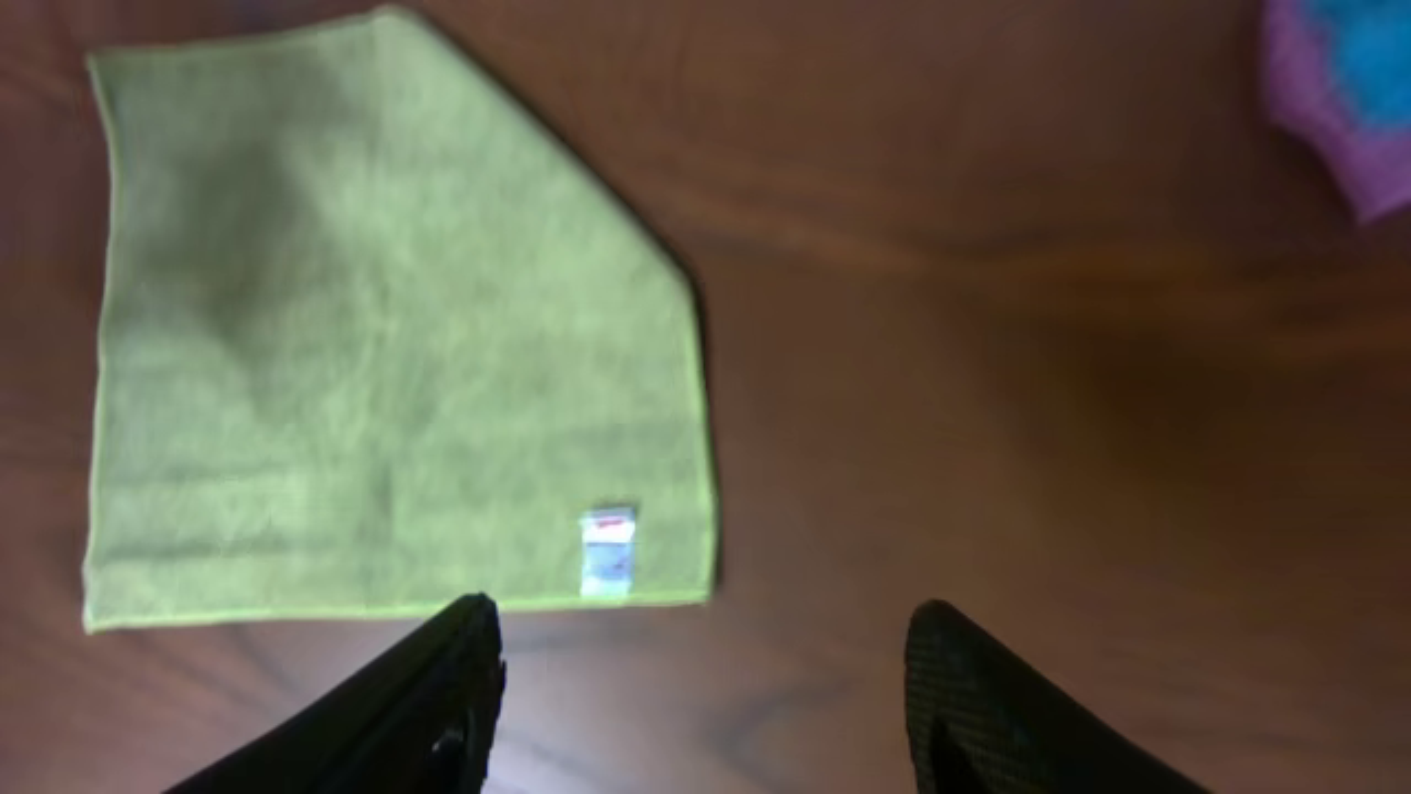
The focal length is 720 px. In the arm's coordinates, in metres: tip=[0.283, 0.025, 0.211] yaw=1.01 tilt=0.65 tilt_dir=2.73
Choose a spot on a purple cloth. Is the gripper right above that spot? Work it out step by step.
Purple cloth: pixel (1363, 151)
Going straight down, the gripper lands at: (756, 585)
Error right in the picture ≈ 0.260 m
Error up in the picture ≈ 0.182 m
Picture right, in the arm's axes = (cos(yaw), sin(yaw)) = (cos(1.01), sin(1.01)) = (0.532, 0.847)
Picture up, in the arm's axes = (-sin(yaw), cos(yaw)) = (-0.847, 0.532)
Move = error right × picture right + error up × picture up = 0.260 × (0.532, 0.847) + 0.182 × (-0.847, 0.532) = (-0.016, 0.317) m
New position = tip + move = (0.283, 0.025) + (-0.016, 0.317) = (0.267, 0.342) m
Length of the move = √((-0.016)² + 0.317²) = 0.317 m
Lined up (within 0.02 m)? 0.317 ≥ 0.02, so no
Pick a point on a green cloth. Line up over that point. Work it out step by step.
Green cloth: pixel (400, 351)
Going straight down, the gripper lands at: (756, 585)
Error right in the picture ≈ -0.171 m
Error up in the picture ≈ 0.106 m
Picture right, in the arm's axes = (cos(yaw), sin(yaw)) = (cos(1.01), sin(1.01)) = (0.532, 0.847)
Picture up, in the arm's axes = (-sin(yaw), cos(yaw)) = (-0.847, 0.532)
Move = error right × picture right + error up × picture up = -0.171 × (0.532, 0.847) + 0.106 × (-0.847, 0.532) = (-0.181, -0.088) m
New position = tip + move = (0.283, 0.025) + (-0.181, -0.088) = (0.102, -0.063) m
Length of the move = √((-0.181)² + (-0.088)²) = 0.201 m
Lined up already (within 0.02 m)? 0.201 ≥ 0.02, so no
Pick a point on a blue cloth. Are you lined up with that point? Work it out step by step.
Blue cloth: pixel (1359, 47)
Going straight down, the gripper lands at: (756, 585)
Error right in the picture ≈ 0.258 m
Error up in the picture ≈ 0.226 m
Picture right, in the arm's axes = (cos(yaw), sin(yaw)) = (cos(1.01), sin(1.01)) = (0.532, 0.847)
Picture up, in the arm's axes = (-sin(yaw), cos(yaw)) = (-0.847, 0.532)
Move = error right × picture right + error up × picture up = 0.258 × (0.532, 0.847) + 0.226 × (-0.847, 0.532) = (-0.054, 0.339) m
New position = tip + move = (0.283, 0.025) + (-0.054, 0.339) = (0.229, 0.364) m
Length of the move = √((-0.054)² + 0.339²) = 0.343 m
Lined up (within 0.02 m)? 0.343 ≥ 0.02, so no
